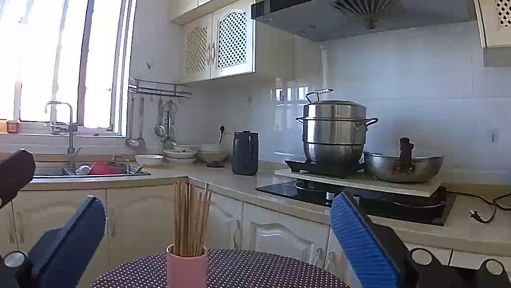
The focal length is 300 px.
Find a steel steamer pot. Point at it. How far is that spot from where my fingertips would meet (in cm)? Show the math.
Where the fingertips would meet: pixel (220, 194), depth ≈ 12.9 cm
Steel steamer pot: pixel (335, 127), depth ≈ 103.3 cm
Forward = object depth - fingertip depth = 103.3 - 12.9 = 90.4 cm
Right of the fingertips ≈ 43.1 cm
Down from the fingertips ≈ 1.8 cm
Straight-line distance = √(forward² + right² + down²) = √(90.4² + 43.1² + 1.8²) = 100.2 cm
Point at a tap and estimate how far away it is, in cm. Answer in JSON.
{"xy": [71, 127], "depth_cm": 143.5}
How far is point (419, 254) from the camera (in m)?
0.07
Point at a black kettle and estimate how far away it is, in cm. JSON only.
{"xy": [244, 140], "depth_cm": 148.3}
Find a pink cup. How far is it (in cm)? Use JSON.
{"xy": [185, 273], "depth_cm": 47.7}
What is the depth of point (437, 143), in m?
0.99
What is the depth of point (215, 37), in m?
1.73
